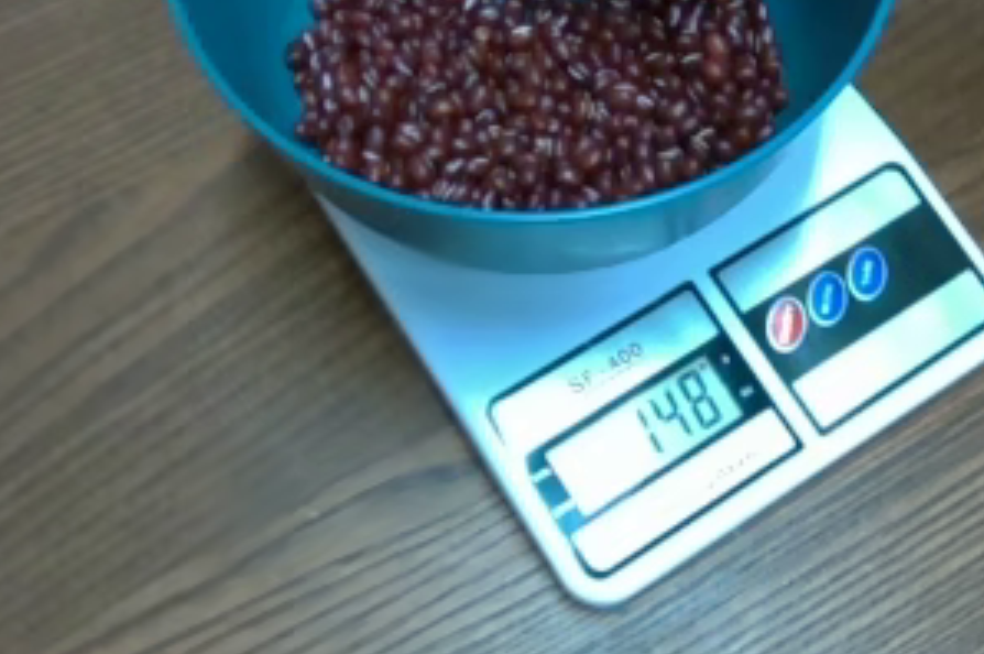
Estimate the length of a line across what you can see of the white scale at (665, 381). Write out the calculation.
Actual span ≈ 15.2 cm
Edges: (456, 418), (894, 136)
Apparent span = √((894 − 456)² + (418 − 136)²) = 521 px
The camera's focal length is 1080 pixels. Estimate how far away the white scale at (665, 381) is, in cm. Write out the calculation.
Distance = focal length × actual span / apparent span = 1080 × 15.2 / 521 = 31.5 cm
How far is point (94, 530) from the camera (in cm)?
29.2
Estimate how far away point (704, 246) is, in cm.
30.2
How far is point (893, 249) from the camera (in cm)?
30.7
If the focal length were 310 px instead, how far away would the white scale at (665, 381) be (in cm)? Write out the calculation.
Distance = focal length × actual span / apparent span = 310 × 15.2 / 521 = 9.0 cm
